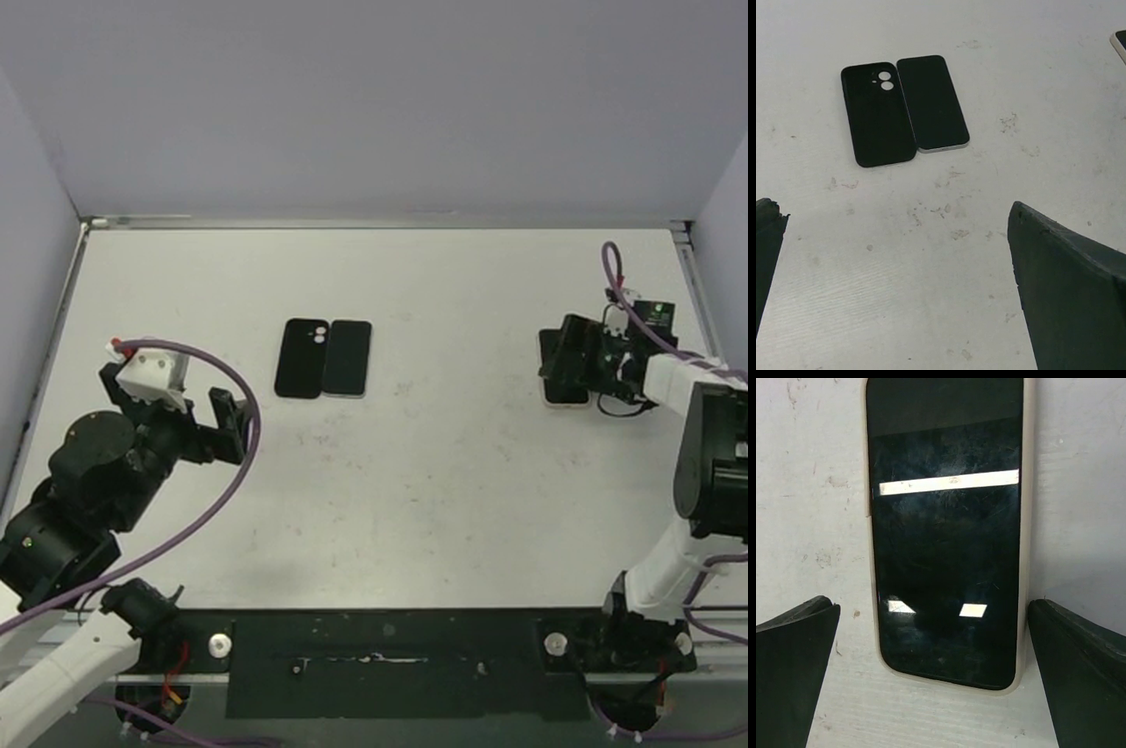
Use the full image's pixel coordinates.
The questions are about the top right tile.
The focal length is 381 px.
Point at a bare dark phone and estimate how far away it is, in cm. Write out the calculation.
Position in the image: (934, 102)
Opposite edges: (907, 109), (956, 96)
Apparent size = √((956 − 907)² + (109 − 96)²) = 51 px
Real size ≈ 7.0 cm
Distance = focal length × real size / apparent size = 381 × 7.0 / 51 = 52.3 cm
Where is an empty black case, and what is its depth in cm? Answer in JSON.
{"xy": [877, 116], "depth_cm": 48.5}
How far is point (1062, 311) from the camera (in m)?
0.095
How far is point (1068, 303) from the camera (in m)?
0.091
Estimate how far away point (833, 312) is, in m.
0.380
